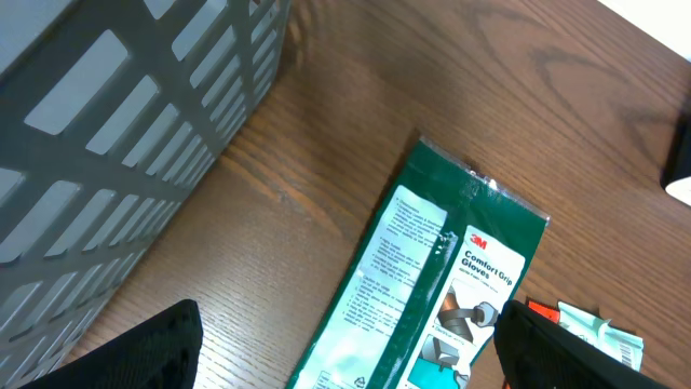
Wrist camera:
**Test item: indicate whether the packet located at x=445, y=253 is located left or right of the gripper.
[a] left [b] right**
[b]

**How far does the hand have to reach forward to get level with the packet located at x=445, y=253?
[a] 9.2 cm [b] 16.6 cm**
[b]

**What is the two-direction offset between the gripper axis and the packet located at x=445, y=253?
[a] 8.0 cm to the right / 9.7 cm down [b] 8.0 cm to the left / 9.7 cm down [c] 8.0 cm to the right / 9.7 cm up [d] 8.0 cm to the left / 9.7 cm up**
[a]

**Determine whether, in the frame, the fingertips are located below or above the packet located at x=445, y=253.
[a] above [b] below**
[b]

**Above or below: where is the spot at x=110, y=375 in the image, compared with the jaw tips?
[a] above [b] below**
[b]

